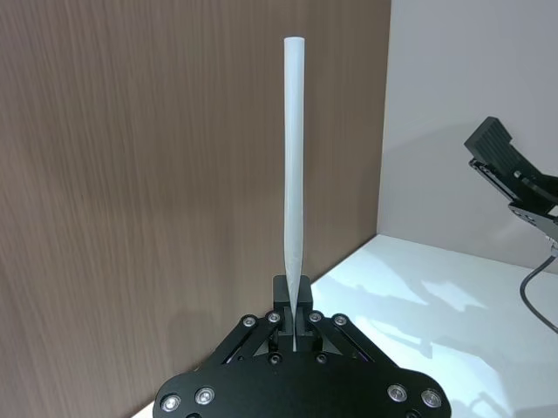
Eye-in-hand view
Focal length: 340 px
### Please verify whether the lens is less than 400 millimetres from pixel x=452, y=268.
nope

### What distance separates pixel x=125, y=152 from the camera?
297 millimetres

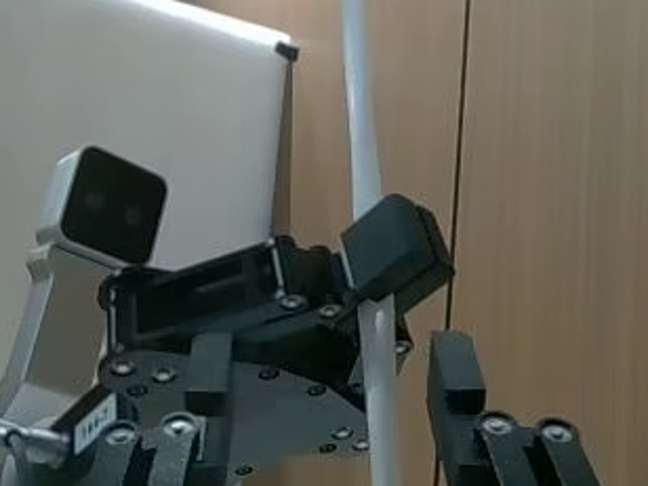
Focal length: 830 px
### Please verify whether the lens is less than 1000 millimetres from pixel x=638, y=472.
yep

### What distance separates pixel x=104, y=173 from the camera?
322 millimetres

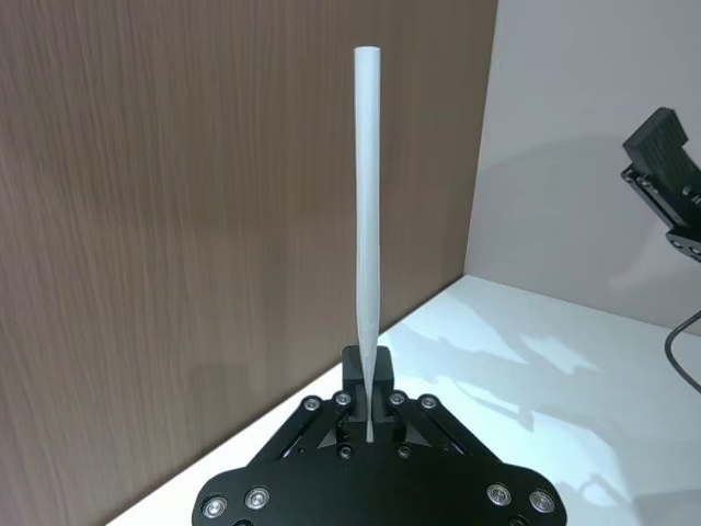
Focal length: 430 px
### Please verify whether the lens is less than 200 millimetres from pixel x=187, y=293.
nope

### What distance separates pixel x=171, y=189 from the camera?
289 millimetres

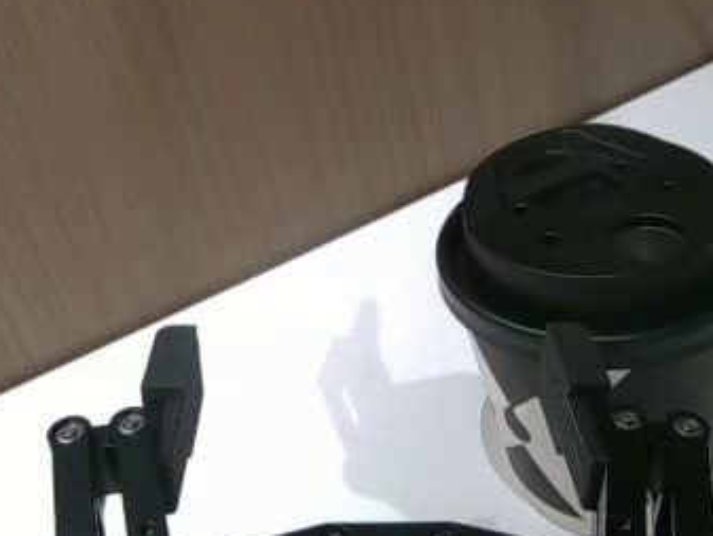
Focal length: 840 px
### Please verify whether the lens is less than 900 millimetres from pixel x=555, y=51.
yep

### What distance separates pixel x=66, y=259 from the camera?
369 millimetres

